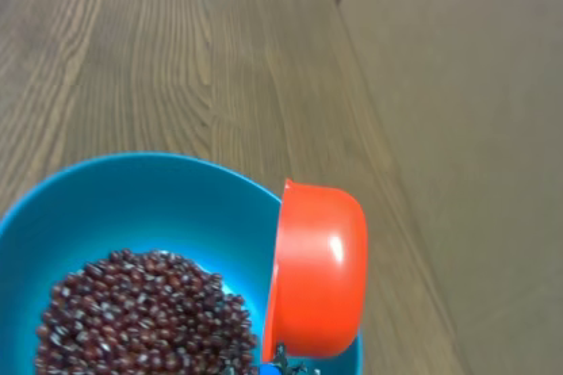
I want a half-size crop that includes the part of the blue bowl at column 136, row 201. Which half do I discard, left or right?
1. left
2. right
2
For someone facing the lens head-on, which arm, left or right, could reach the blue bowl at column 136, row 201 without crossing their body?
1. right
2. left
1
